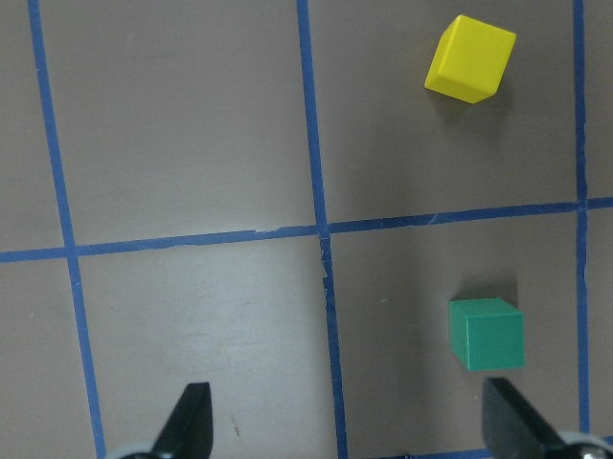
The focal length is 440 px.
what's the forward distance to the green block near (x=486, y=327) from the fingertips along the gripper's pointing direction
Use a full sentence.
The axial distance from the jaws to the green block near (x=486, y=327) is 21 cm.
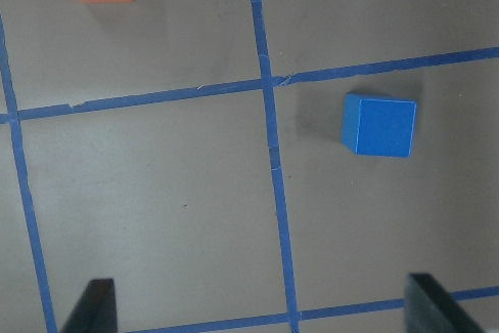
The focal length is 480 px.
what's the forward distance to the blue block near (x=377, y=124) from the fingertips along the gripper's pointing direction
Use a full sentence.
The axial distance from the jaws to the blue block near (x=377, y=124) is 25 cm.
